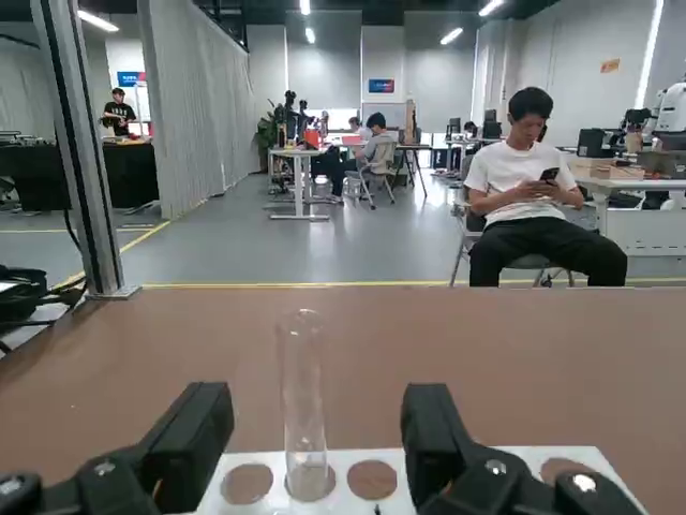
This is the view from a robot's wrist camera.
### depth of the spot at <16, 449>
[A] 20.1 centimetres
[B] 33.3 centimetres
B

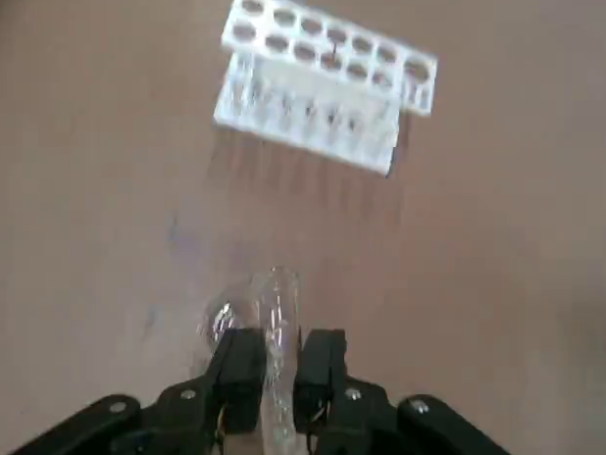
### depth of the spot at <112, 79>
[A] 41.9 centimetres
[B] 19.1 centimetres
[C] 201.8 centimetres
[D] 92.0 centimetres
A

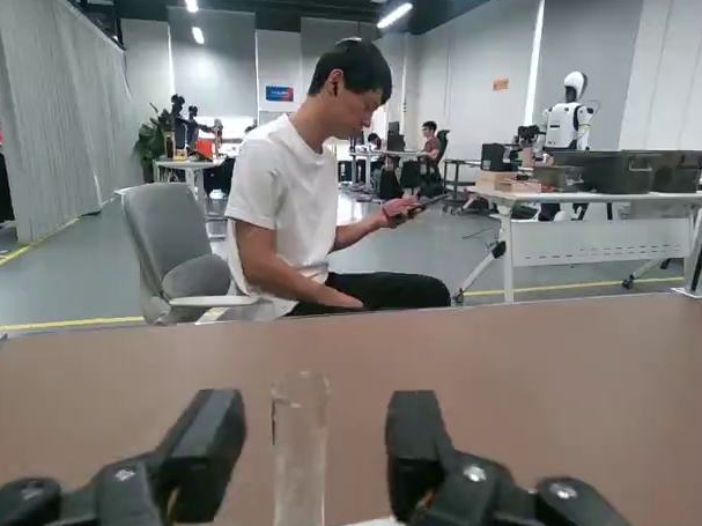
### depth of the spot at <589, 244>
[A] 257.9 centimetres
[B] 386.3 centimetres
A

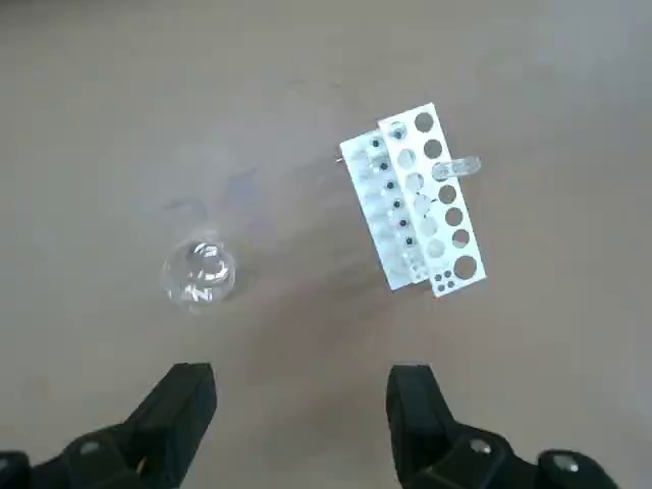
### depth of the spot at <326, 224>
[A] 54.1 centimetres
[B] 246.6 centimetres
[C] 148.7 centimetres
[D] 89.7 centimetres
A

